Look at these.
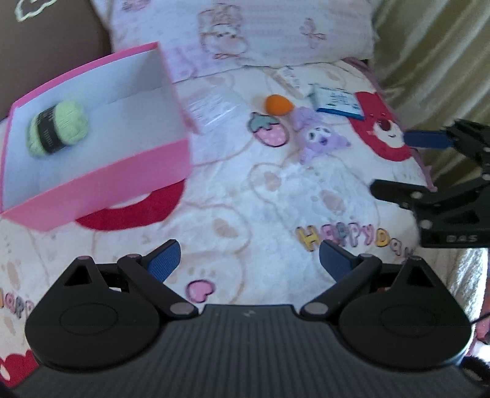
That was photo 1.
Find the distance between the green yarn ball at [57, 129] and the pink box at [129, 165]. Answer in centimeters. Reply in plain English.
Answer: The straight-line distance between the green yarn ball at [57, 129] and the pink box at [129, 165] is 19.1 centimeters.
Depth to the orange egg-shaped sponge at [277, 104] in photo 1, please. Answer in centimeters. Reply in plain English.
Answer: The camera is separated from the orange egg-shaped sponge at [277, 104] in photo 1 by 39.3 centimeters.
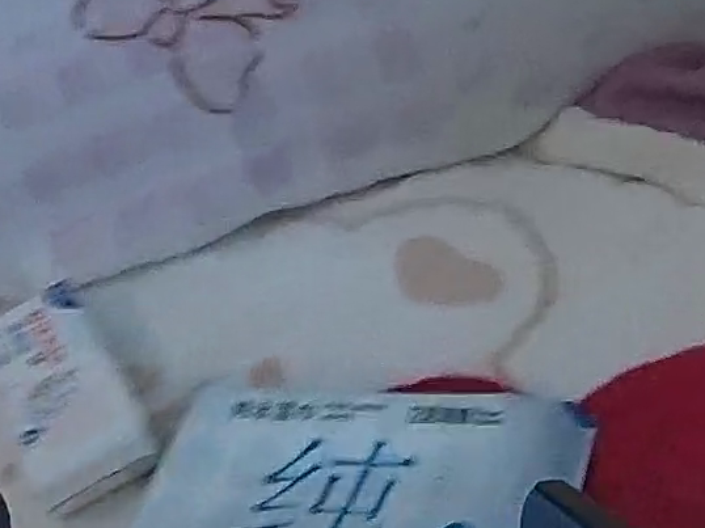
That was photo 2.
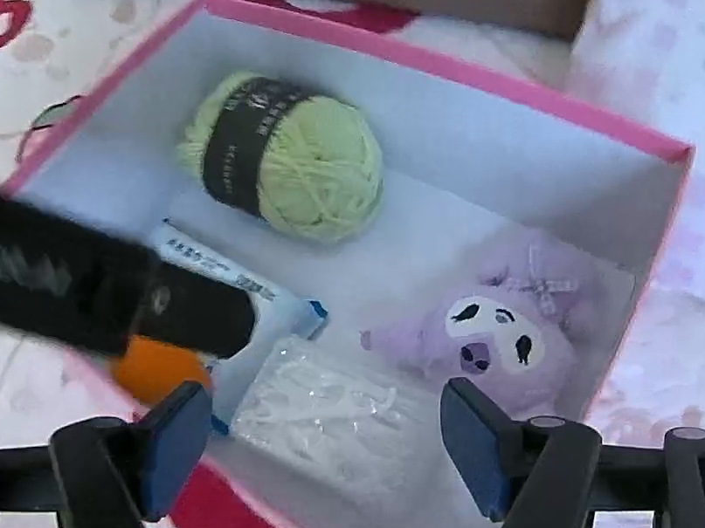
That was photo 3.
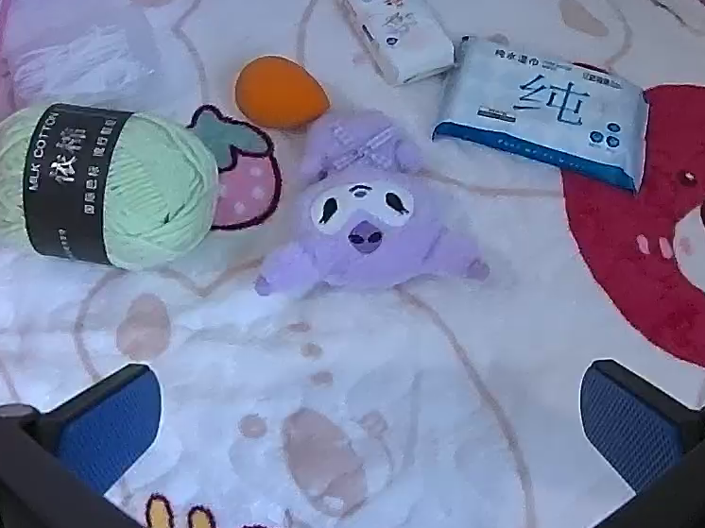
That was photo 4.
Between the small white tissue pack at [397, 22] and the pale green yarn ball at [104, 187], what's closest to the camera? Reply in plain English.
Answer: Checking the small white tissue pack at [397, 22] against the pale green yarn ball at [104, 187], the one with less depth is the pale green yarn ball.
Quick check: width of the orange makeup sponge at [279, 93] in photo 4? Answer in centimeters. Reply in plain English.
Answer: The orange makeup sponge at [279, 93] in photo 4 is approximately 4.7 centimeters in width.
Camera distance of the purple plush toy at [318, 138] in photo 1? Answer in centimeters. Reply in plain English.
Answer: The purple plush toy at [318, 138] in photo 1 sits 37.9 centimeters from the camera.
